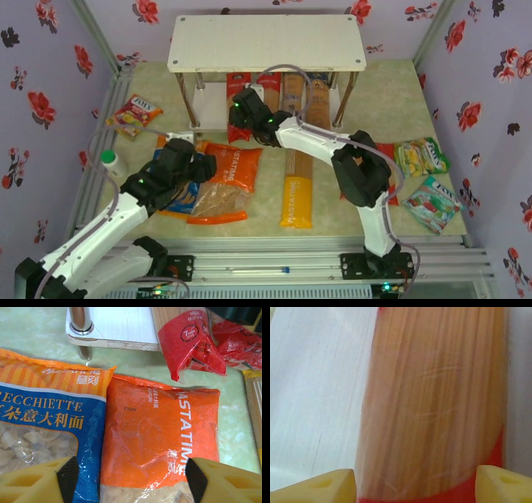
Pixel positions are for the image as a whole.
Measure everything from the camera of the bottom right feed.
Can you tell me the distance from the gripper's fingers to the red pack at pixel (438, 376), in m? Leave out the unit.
0.052
